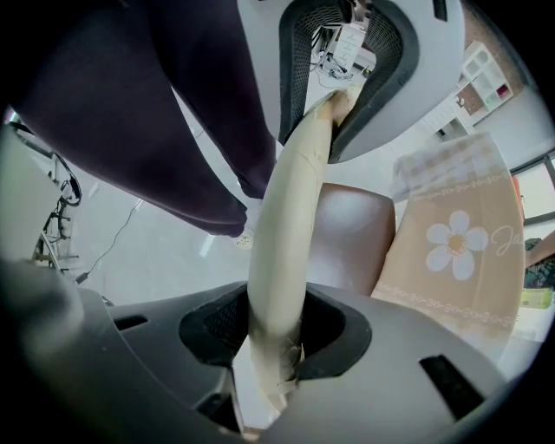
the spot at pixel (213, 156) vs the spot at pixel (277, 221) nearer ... The spot at pixel (277, 221).
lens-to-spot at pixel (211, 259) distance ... 27 in.
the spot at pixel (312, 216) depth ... 3 in.
